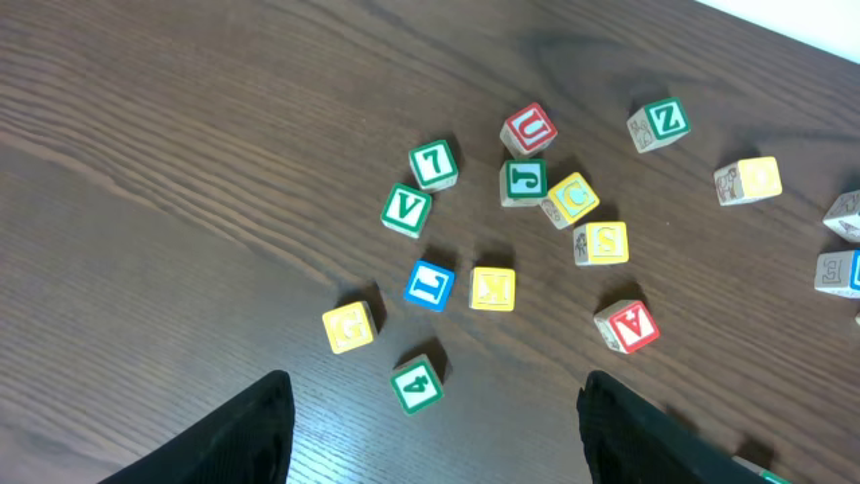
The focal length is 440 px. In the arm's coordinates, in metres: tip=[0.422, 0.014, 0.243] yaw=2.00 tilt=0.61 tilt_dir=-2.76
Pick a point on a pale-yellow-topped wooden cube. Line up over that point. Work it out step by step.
Pale-yellow-topped wooden cube: at (598, 235)
Where the gripper would land: (420, 332)
Gap right in the picture: about 0.130 m
Gap up in the picture: about 0.072 m
Picture right, in the arm's axes = (cos(yaw), sin(yaw)) = (cos(2.00), sin(2.00)) = (-0.416, 0.909)
Picture up, in the arm's axes = (-sin(yaw), cos(yaw)) = (-0.909, -0.416)
Move = gap right * picture right + gap up * picture up = 0.130 * (-0.416, 0.909) + 0.072 * (-0.909, -0.416) = (-0.120, 0.088) m
Target = tip + move = (0.422, 0.014) + (-0.120, 0.088) = (0.302, 0.102) m
Distance to move = sqrt((-0.120)^2 + 0.088^2) = 0.149 m
Already lined up (within 0.02 m)? 0.149 >= 0.02, so no
